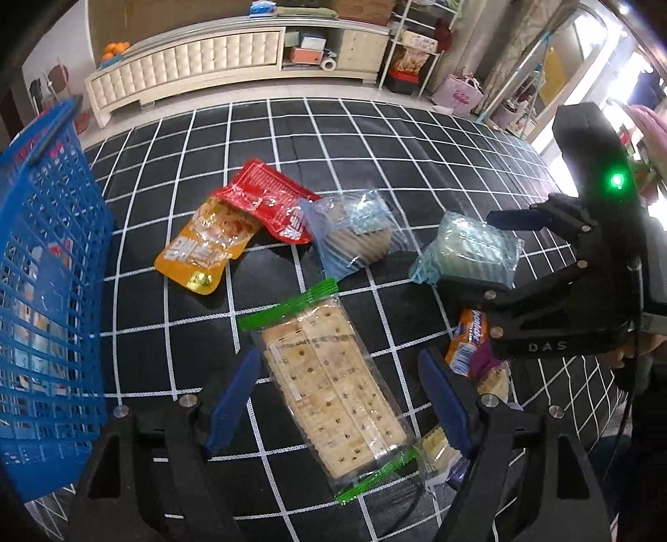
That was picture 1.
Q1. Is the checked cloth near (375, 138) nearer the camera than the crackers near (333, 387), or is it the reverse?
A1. The crackers.

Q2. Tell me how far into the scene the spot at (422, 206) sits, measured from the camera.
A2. ~0.230 m.

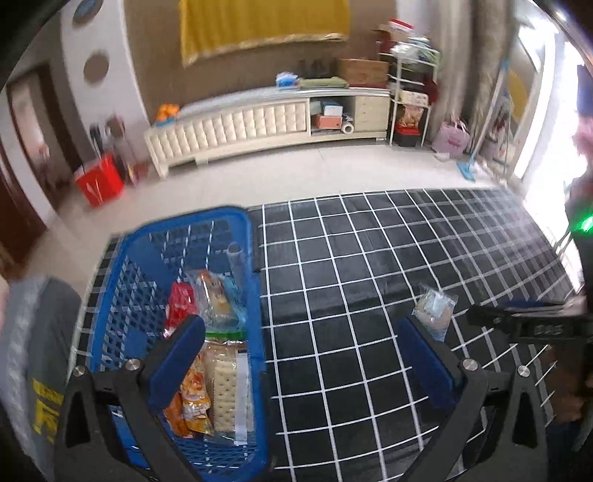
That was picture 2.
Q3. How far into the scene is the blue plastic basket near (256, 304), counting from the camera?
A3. ~0.167 m.

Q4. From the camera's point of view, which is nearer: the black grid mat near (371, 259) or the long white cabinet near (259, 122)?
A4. The black grid mat.

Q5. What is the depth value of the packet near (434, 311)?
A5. ~0.251 m.

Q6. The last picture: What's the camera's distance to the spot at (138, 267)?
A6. ~0.234 m.

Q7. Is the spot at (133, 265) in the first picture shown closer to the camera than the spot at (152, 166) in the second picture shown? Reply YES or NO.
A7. YES.

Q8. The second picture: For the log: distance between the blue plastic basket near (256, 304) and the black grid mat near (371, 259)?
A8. ~0.224 m.

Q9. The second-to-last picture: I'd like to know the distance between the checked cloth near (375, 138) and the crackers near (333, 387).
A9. ~0.266 m.

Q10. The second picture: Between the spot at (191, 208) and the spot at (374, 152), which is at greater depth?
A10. The spot at (374, 152).

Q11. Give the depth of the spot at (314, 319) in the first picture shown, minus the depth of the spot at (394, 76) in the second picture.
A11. -0.948 m.

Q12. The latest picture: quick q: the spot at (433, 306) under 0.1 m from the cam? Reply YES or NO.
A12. NO.

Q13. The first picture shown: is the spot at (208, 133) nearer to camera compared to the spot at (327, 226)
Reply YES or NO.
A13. NO.

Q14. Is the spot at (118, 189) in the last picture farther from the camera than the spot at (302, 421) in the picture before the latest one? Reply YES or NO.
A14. YES.

